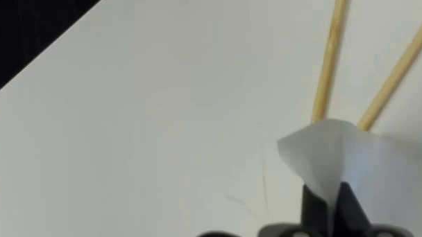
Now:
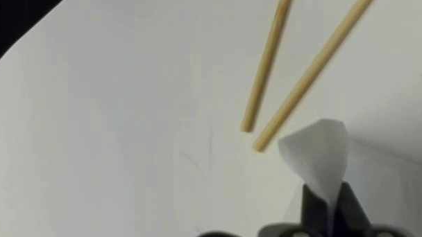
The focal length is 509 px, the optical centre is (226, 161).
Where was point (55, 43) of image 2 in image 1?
[52, 86]
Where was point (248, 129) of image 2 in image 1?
hidden
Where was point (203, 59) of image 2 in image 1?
[242, 89]
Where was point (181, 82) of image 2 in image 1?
[217, 116]
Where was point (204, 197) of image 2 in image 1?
out of view
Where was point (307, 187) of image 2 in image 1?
on the gripper
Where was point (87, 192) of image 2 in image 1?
out of view
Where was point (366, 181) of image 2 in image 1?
out of view
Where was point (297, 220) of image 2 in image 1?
on the gripper
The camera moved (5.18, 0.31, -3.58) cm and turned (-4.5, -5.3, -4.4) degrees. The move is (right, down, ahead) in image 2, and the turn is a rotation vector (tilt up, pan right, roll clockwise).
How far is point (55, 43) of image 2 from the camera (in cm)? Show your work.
Same point in image 1: (52, 86)
Lens distortion: small
Without the rotation = (52, 86) rotated by (4.5, 5.3, 4.4) degrees = (108, 36)
Shift in x = 108 - 55 = 53 px
Pixels from centre = 108 - 226 = -118 px
Depth = (focal length * move right - pixels from centre * move ahead) / shift = (509 * 5.18 - (-118) * (-3.58)) / 53 = (2636.62 - 422.44) / 53 = 2214.18 / 53 = 41.8 cm
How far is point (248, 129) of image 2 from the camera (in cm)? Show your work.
Same point in image 1: hidden, so can't triangulate
Estimated depth: about 27.4 cm
